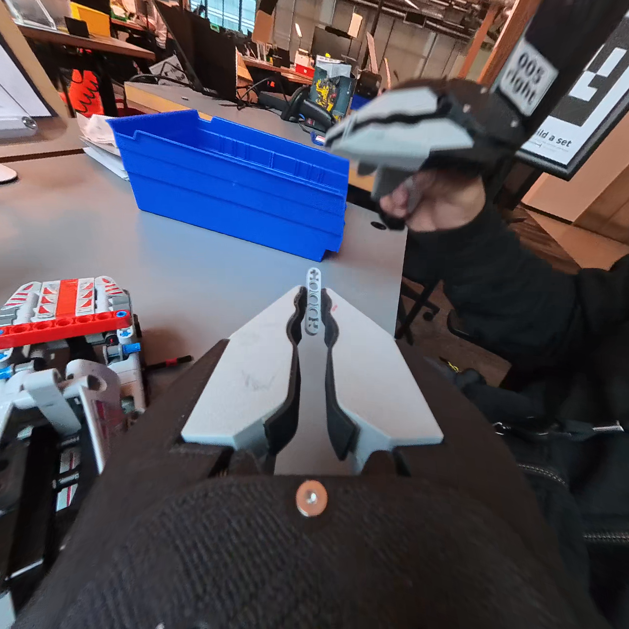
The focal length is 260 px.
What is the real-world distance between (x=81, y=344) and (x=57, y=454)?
0.070 metres

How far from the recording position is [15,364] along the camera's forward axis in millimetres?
125

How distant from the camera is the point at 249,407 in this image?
0.234 ft

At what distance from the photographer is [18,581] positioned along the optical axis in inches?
3.17

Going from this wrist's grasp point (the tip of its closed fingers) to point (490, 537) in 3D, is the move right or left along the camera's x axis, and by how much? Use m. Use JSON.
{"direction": "right", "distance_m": 0.030}

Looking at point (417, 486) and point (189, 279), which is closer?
point (417, 486)

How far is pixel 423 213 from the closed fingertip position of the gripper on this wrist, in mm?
165

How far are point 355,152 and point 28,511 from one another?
8.85 inches

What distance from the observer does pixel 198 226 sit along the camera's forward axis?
1.225ft

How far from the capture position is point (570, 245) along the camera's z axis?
12.486 ft

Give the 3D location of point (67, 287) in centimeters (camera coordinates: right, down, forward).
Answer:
(-14.5, -1.6, 15.5)

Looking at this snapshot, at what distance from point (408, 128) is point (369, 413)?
19.0 cm

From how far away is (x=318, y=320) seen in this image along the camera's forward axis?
0.448ft

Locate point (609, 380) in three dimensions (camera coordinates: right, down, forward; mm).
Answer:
(253, 56, 226)

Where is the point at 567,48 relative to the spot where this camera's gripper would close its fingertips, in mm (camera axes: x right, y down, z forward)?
(156, -149, 10)

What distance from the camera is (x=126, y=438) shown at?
64 mm

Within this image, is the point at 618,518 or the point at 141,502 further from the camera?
the point at 618,518

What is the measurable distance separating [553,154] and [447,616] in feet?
2.681

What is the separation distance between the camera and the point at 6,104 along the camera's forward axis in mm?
294

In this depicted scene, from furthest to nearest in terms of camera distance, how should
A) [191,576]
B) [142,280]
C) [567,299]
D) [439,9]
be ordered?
[439,9]
[567,299]
[142,280]
[191,576]

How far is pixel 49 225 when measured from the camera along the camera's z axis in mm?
297

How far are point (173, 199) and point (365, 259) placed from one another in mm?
288

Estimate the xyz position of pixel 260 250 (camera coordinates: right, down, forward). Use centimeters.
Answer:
(-7.6, -9.0, 37.2)

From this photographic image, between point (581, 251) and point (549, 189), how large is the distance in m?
1.630

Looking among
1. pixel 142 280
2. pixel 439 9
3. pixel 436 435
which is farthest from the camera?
pixel 439 9

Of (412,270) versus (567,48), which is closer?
(567,48)

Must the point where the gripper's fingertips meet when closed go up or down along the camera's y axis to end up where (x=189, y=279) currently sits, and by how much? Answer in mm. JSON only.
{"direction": "up", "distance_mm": 24}
